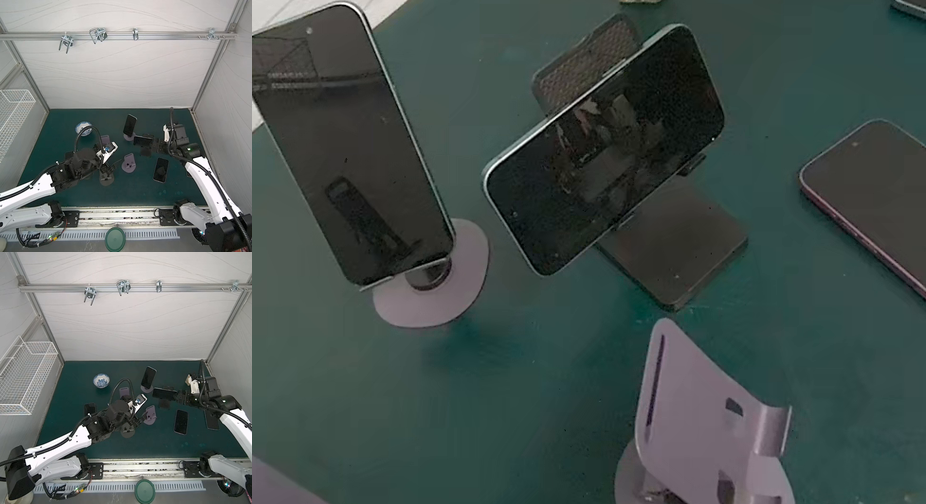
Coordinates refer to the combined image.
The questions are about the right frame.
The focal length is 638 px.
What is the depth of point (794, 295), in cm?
36.3
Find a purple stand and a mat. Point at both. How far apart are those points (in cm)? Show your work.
Purple stand: pixel (435, 292), depth ≈ 42.9 cm
Mat: pixel (913, 75), depth ≈ 43.1 cm
Gap across the image ≈ 35.1 cm
Depth gap = 43.1 - 42.9 = 0.2 cm
Straight-line distance = √(gap across the image² + depth gap²) = √(35.1² + 0.2²) = 35.1 cm
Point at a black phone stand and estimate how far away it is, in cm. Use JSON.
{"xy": [682, 245], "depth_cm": 39.3}
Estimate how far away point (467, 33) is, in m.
0.60
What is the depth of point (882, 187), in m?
0.38
